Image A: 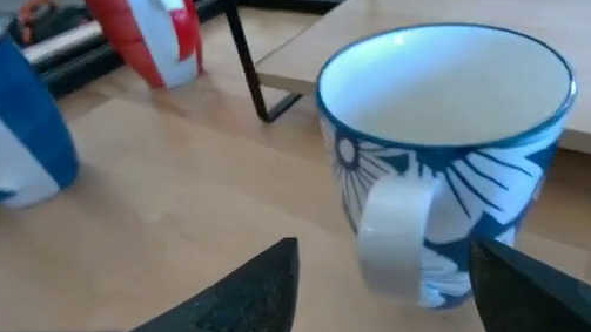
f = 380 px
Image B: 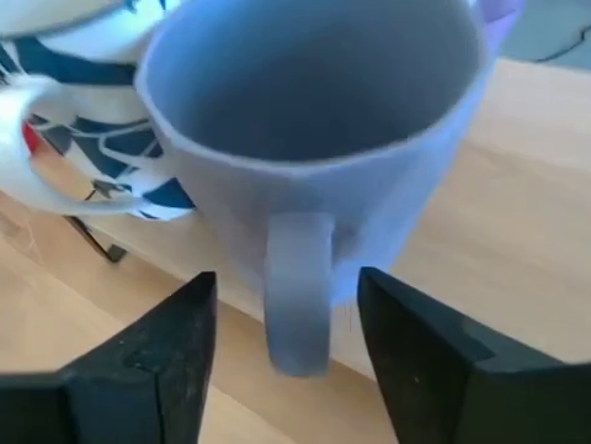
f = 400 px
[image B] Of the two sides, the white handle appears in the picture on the left.
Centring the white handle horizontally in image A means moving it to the left.
